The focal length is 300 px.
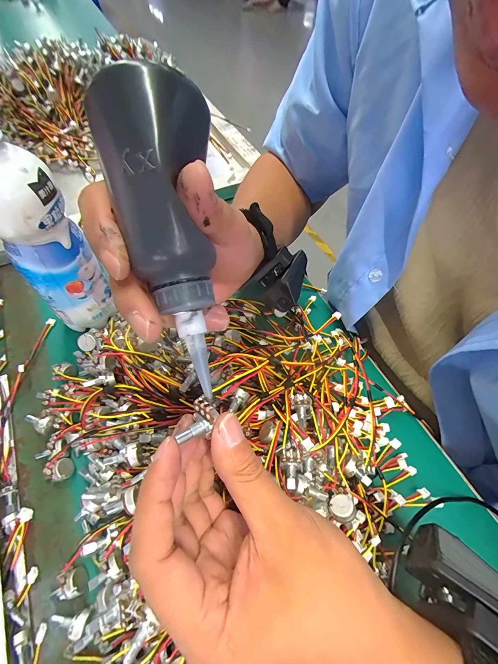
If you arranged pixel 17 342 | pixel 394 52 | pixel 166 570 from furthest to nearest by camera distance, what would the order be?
1. pixel 17 342
2. pixel 394 52
3. pixel 166 570

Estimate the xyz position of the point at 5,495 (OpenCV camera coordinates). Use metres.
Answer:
(-0.204, 0.137, 0.253)

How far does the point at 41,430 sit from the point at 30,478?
0.043m

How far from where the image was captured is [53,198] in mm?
221

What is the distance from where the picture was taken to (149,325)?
140mm

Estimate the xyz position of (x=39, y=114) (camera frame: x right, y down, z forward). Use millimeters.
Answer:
(-370, -385, 536)

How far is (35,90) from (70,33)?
0.566 meters

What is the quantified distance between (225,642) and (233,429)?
8.0 cm

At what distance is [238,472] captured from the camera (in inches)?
5.83

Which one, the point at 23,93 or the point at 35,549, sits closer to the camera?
the point at 35,549

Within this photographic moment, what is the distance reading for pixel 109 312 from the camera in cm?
32.8

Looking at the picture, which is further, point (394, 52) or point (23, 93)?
point (23, 93)

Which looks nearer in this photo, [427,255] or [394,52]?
[394,52]

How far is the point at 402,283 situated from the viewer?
0.859 ft

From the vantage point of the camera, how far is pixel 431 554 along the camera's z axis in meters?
0.170

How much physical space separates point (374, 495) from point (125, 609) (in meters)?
0.191

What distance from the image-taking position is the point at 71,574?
21.3cm

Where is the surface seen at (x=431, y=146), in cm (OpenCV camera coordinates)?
(10.9, -11.0, 18.0)

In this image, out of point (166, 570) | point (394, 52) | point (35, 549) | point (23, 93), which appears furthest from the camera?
point (23, 93)

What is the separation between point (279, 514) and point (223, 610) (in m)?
0.042

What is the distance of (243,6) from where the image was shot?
0.250 metres

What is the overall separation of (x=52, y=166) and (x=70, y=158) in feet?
0.113

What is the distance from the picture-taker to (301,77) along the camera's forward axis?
287mm
